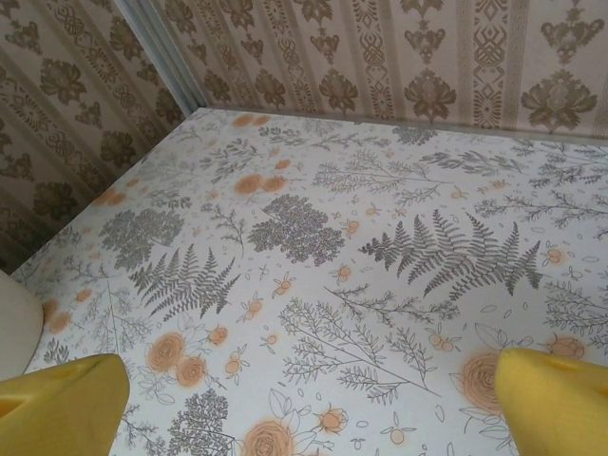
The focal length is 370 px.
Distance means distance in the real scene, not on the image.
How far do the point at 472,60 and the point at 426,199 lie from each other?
169 mm

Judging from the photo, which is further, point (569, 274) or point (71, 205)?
point (71, 205)

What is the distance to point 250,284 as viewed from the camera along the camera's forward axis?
389 millimetres

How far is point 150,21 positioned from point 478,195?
628 mm

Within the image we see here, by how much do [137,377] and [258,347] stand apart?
127 millimetres

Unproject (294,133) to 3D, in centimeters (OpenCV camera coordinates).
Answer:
(-1.9, -14.1, 55.7)

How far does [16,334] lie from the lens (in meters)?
0.41

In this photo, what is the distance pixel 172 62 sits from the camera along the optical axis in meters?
0.71

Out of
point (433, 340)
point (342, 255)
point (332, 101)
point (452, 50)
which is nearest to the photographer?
point (433, 340)

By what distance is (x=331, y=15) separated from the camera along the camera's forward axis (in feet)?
1.54

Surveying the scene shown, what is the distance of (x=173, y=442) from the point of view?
302mm

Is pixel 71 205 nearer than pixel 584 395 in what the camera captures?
No

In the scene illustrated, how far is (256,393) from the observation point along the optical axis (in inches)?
12.13

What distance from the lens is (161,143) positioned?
2.229 ft

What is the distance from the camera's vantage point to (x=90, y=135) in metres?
0.65

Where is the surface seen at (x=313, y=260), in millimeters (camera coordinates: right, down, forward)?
(7, 34, 384)

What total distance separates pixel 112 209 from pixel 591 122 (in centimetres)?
64.2

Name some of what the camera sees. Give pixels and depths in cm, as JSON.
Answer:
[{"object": "flowered tabletop", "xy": [313, 237], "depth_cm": 40.4}]
